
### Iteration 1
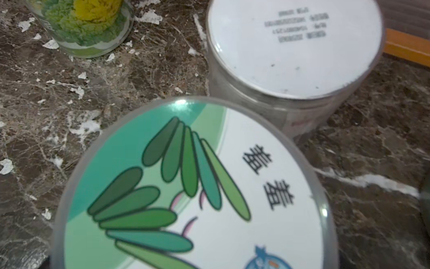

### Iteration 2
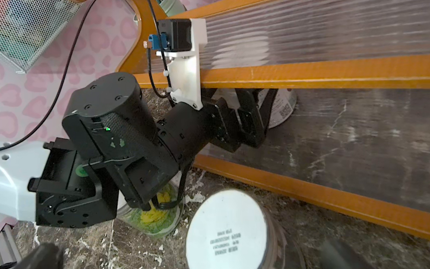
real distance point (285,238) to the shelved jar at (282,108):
19 cm
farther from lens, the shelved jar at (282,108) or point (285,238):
the shelved jar at (282,108)
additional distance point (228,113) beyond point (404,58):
12 cm
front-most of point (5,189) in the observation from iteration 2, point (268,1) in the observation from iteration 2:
point (5,189) in the observation from iteration 2
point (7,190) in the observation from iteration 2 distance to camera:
24 cm
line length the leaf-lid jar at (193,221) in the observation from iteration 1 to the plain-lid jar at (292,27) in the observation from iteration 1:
10 cm
